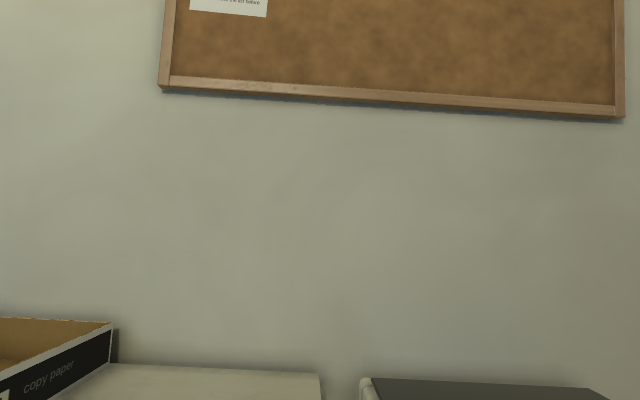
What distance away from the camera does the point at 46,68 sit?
772mm

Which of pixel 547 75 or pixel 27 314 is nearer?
pixel 27 314

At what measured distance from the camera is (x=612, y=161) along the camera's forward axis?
0.79 metres

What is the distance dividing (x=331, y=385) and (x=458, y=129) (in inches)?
21.26

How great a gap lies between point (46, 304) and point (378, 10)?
83.2 cm

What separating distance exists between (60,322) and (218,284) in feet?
0.90

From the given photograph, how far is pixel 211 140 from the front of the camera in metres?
0.77

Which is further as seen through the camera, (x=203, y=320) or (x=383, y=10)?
(x=383, y=10)

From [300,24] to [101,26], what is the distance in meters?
0.39

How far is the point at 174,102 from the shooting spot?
0.77m

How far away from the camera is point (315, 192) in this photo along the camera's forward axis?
2.517ft

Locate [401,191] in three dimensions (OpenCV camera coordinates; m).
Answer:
(0.156, -0.016, 0.773)

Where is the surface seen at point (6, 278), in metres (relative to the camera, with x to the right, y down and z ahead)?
(-0.571, 0.143, 0.734)

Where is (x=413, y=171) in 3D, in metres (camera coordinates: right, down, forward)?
(0.180, -0.055, 0.777)

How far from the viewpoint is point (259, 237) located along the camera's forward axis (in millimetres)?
756

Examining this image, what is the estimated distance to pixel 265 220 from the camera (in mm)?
759

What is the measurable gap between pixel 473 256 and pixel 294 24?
563 mm

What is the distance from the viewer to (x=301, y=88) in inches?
30.02

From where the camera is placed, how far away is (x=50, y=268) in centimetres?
73.8

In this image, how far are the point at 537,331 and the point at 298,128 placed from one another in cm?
59.2
